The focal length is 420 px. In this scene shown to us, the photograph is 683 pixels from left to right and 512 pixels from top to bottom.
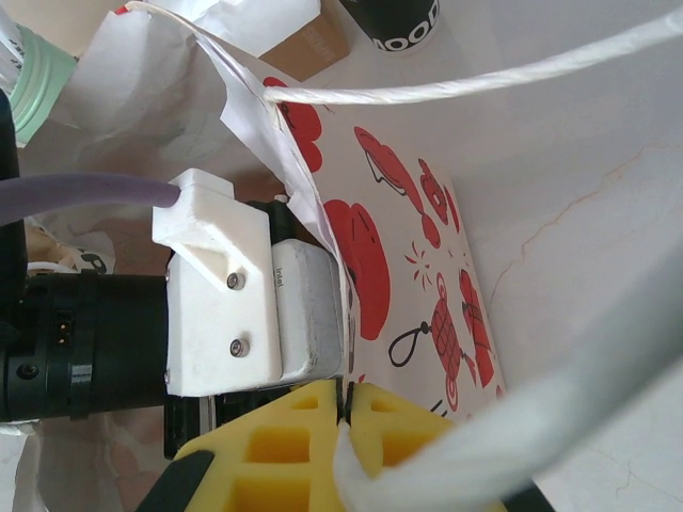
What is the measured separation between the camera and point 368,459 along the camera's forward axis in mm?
62

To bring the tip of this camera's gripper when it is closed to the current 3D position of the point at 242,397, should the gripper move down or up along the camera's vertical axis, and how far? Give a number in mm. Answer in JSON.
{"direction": "down", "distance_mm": 22}

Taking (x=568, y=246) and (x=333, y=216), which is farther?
(x=568, y=246)

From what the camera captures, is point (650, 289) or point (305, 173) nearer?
point (305, 173)

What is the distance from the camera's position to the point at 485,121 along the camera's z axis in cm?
33.8

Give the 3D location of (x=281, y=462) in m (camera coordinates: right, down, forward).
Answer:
(-0.010, 0.036, 0.072)

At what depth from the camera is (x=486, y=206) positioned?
326 mm

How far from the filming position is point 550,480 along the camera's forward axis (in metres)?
0.277

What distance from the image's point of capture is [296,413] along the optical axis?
7.6 cm

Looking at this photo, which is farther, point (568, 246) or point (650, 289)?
point (568, 246)

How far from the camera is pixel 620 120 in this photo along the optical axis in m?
0.295

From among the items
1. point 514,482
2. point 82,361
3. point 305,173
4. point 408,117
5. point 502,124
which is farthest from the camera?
point 408,117

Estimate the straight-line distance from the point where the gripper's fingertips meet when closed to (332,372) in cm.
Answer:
3.3

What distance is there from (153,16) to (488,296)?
273 mm

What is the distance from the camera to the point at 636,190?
0.930 feet

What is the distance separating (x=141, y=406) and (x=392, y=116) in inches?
12.01

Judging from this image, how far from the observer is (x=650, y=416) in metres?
0.260

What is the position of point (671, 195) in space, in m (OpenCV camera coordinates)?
(0.220, -0.040, 0.274)

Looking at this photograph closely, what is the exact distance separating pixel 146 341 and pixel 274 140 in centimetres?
9.0

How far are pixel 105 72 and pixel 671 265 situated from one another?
0.328 m

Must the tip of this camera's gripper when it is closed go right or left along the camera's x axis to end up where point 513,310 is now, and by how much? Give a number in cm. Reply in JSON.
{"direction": "right", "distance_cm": 12.6}

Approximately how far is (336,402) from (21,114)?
45.5cm

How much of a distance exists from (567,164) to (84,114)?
303 millimetres

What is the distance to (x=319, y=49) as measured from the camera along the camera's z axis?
39.4 centimetres

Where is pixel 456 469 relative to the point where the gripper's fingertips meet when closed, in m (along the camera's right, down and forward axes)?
(0.015, -0.003, -0.034)

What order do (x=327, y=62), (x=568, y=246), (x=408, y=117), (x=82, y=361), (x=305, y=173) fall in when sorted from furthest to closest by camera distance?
(x=327, y=62)
(x=408, y=117)
(x=568, y=246)
(x=82, y=361)
(x=305, y=173)

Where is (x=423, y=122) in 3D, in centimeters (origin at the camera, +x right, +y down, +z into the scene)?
(7.2, -11.6, 36.1)
